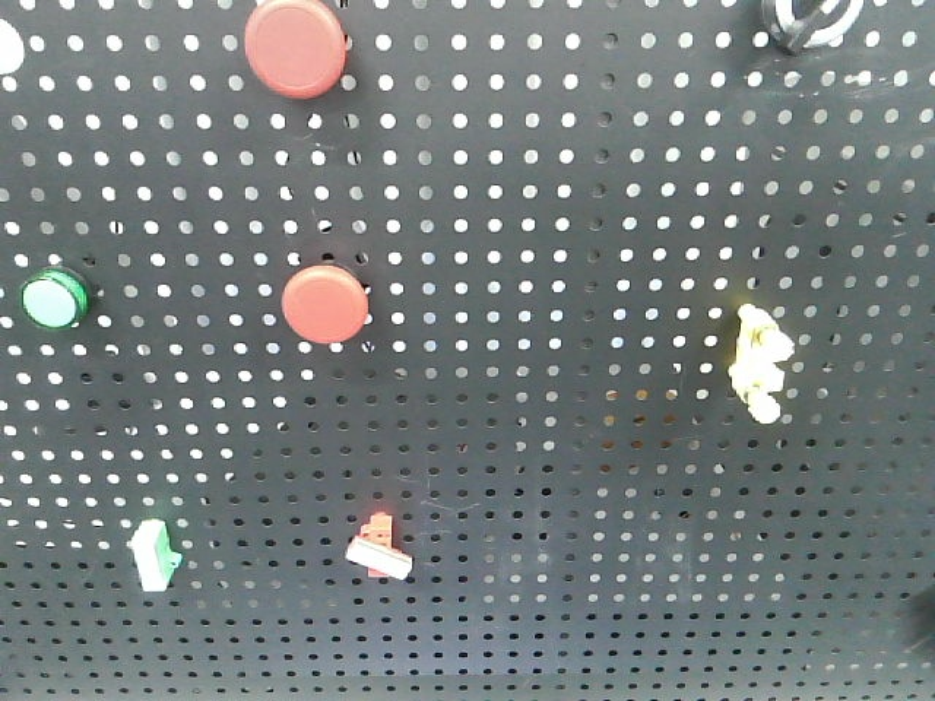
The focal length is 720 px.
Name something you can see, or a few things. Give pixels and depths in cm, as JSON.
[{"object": "large red push button", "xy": [298, 50], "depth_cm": 28.0}, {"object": "small red push button", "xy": [323, 304], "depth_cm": 32.6}, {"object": "black perforated pegboard", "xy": [535, 349], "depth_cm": 36.6}, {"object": "green illuminated push button", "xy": [54, 298], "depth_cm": 33.3}]
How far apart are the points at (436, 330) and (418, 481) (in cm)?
9.3
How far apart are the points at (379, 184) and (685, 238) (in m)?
0.146
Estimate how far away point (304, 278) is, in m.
0.322
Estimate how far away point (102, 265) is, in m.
0.341
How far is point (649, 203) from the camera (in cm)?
33.3
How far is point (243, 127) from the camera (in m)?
0.315
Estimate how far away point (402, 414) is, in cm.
38.1
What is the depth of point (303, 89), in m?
0.286
